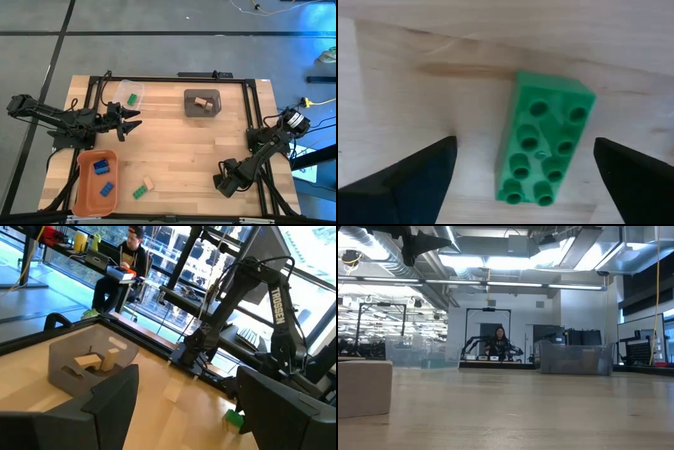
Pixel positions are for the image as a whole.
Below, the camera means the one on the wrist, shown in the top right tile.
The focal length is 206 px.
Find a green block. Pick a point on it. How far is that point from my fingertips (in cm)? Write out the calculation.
Where the fingertips would meet: at (527, 143), depth ~ 10.9 cm
Green block: at (546, 146), depth ~ 8.9 cm
Forward = object depth - fingertip depth = 8.9 - 10.9 = -2.0 cm
Right of the fingertips ~ 0.6 cm
Down from the fingertips ~ -0.2 cm
Straight-line distance = sqrt(forward**2 + right**2 + down**2) = sqrt((-2.0)**2 + 0.6**2 + (-0.2)**2) = 2.1 cm
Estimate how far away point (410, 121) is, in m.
0.10
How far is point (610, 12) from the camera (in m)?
0.08
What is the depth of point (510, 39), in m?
0.09
